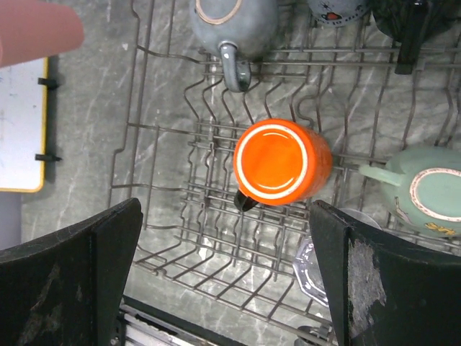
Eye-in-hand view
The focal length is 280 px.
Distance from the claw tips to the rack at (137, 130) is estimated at 14.3 in.
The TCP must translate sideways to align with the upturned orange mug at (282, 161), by 1.8 in to the right.
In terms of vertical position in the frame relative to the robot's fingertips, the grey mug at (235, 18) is further up.
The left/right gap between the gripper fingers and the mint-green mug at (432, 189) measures 6.5 in to the right.
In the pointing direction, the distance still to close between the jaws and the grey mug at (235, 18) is 8.3 in.
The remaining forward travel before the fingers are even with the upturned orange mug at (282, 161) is 3.7 in.
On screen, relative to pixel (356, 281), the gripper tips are higher.
